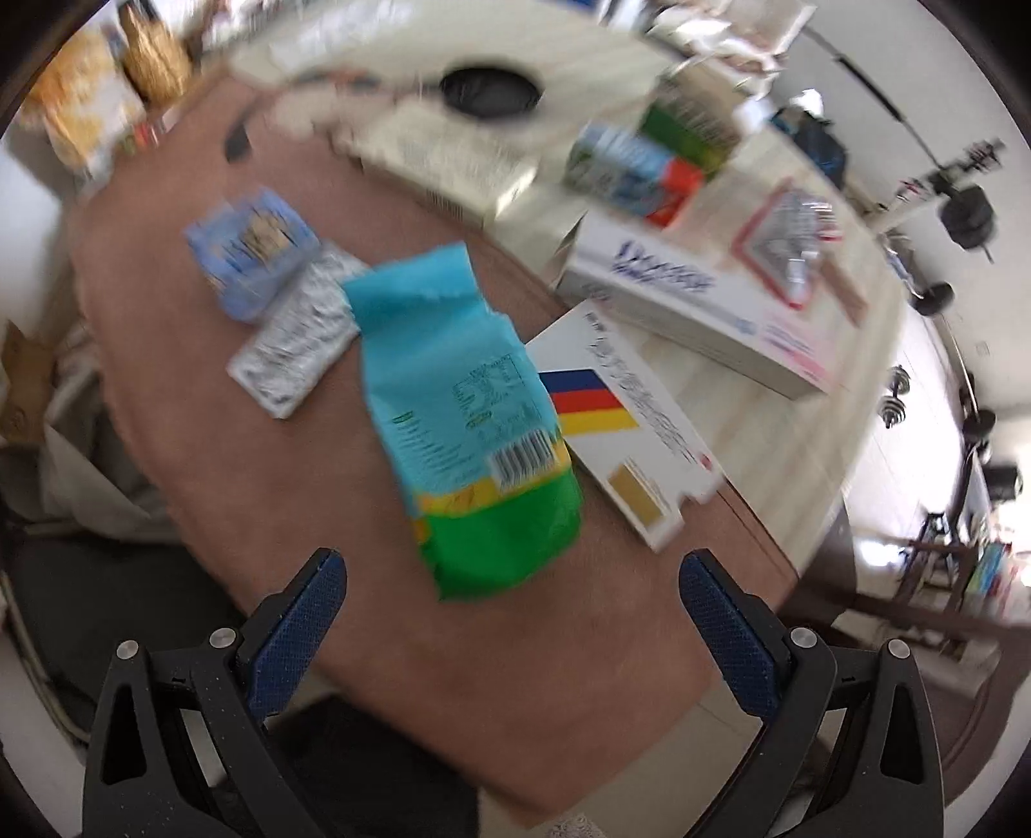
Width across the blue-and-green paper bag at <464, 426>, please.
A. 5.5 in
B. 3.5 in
B. 3.5 in
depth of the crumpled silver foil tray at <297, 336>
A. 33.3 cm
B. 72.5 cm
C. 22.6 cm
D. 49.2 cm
C. 22.6 cm
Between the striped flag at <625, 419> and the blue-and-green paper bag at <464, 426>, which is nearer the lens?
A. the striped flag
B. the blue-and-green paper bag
B. the blue-and-green paper bag
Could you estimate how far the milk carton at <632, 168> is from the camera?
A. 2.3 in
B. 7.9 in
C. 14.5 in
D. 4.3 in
B. 7.9 in
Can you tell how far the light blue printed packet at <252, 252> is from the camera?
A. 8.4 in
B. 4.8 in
A. 8.4 in
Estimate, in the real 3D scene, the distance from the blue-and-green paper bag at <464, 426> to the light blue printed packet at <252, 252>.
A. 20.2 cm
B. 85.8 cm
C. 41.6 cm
A. 20.2 cm
